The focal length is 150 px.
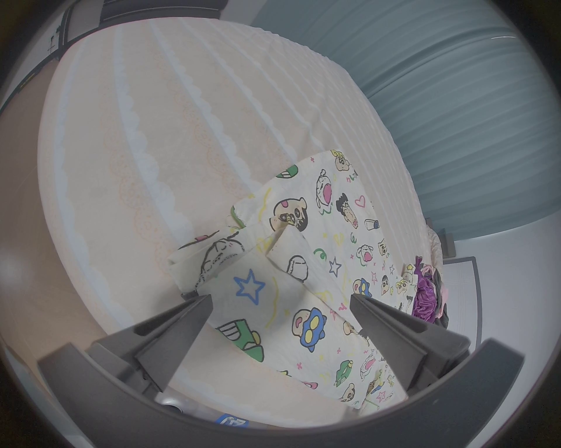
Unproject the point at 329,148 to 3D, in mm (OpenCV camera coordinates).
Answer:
(89, -136, 247)

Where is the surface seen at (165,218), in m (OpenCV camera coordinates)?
(-0.084, -0.004, 0.096)

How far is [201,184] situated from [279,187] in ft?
0.256

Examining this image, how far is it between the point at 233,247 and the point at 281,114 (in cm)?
20.7

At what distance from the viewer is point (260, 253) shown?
0.410 feet

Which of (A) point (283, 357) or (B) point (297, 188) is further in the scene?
(B) point (297, 188)

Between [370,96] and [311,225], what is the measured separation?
4.874 feet

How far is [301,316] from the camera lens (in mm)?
131

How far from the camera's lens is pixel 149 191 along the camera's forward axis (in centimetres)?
9.1

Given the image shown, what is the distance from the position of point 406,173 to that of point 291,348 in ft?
3.850

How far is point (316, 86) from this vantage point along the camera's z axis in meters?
0.310

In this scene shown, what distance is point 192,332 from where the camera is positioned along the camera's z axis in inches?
2.54

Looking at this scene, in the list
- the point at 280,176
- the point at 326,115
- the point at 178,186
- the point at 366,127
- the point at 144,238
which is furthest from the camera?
the point at 366,127

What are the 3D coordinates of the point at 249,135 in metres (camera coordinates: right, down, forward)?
(-0.034, -0.102, 0.157)

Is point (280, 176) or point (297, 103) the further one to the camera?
point (297, 103)

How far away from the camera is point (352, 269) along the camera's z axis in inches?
8.34

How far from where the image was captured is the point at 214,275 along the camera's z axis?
0.318 ft

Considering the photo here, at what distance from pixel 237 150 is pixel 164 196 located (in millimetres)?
84

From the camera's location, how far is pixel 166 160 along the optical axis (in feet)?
0.334

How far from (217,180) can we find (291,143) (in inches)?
4.79

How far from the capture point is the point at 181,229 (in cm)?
10.1

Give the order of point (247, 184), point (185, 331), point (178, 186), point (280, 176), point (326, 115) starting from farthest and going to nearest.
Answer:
1. point (326, 115)
2. point (280, 176)
3. point (247, 184)
4. point (178, 186)
5. point (185, 331)

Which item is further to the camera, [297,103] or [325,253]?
[297,103]
